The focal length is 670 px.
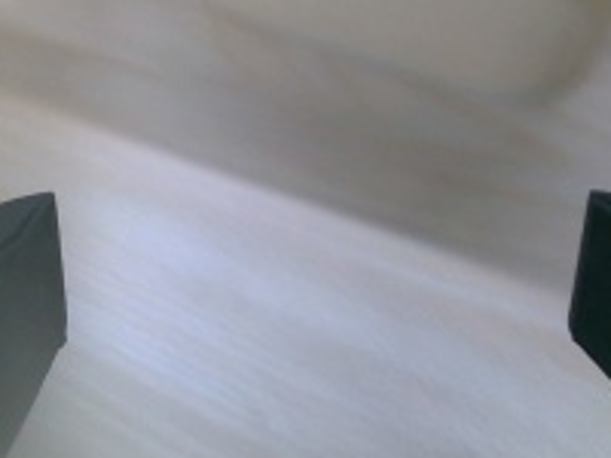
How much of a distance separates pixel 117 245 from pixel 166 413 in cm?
5.2

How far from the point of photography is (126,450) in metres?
0.159

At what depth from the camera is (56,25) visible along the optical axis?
236 mm

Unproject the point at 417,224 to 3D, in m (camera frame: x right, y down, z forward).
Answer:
(0.031, -0.002, 0.190)

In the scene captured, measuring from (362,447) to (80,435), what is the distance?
6.8cm

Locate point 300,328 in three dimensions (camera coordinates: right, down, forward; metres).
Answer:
(-0.001, 0.026, 0.175)

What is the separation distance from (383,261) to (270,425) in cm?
5.3

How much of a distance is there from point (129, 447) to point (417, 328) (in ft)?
0.252

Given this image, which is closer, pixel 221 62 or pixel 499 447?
pixel 499 447

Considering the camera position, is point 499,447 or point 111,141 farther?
point 111,141

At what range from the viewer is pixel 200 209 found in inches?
7.68

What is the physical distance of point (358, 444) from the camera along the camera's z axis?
0.160 m

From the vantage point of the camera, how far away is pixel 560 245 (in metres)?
0.185

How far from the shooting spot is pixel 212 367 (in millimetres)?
169

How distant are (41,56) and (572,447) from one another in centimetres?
20.5

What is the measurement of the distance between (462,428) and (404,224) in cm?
5.7

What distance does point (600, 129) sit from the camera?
20.5cm

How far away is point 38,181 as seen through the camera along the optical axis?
0.662 ft

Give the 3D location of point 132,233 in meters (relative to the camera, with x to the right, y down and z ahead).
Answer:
(-0.050, 0.001, 0.191)

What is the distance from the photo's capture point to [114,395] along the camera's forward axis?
0.166 m
